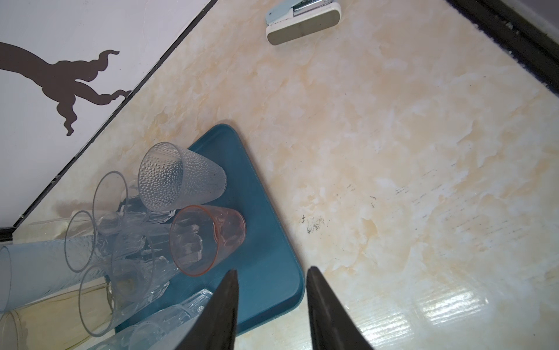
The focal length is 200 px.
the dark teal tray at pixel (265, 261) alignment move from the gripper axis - 0.5 inches left, 5.7 inches down
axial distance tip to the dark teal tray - 5.1 inches
